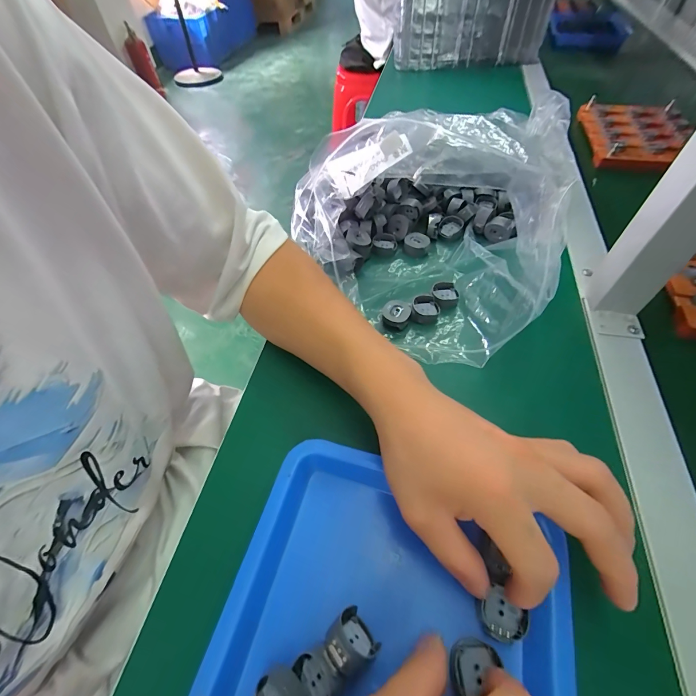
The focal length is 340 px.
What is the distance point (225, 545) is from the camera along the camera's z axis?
254 millimetres

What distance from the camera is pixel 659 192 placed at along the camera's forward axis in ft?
0.865

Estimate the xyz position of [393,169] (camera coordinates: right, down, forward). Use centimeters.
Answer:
(5.3, -20.9, 39.6)

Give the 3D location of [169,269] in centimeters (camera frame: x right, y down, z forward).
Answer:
(-13.3, -5.8, 25.2)

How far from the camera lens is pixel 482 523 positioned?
16.7 cm

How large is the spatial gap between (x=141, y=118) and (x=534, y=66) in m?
0.838

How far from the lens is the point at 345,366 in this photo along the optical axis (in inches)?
9.18

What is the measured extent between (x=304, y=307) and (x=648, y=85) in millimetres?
992

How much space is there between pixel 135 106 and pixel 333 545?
0.306 metres

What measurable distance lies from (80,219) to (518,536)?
0.897 feet

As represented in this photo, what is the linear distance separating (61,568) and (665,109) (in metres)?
0.892

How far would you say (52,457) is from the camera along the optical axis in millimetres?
197

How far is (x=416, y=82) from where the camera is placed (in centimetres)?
73.9

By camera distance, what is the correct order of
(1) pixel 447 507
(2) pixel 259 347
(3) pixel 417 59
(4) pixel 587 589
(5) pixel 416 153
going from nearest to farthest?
(1) pixel 447 507 < (4) pixel 587 589 < (5) pixel 416 153 < (3) pixel 417 59 < (2) pixel 259 347

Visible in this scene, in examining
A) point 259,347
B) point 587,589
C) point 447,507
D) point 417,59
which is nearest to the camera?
point 447,507

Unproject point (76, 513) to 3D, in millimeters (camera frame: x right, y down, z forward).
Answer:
(-174, 106, 218)

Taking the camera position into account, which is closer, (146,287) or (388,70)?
(146,287)

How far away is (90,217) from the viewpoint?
184 millimetres

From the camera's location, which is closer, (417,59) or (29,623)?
(29,623)

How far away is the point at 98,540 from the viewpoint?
9.11 inches

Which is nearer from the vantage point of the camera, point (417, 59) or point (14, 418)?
point (14, 418)

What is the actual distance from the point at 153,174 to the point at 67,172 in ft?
0.171

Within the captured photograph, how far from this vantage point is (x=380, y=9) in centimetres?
117.9
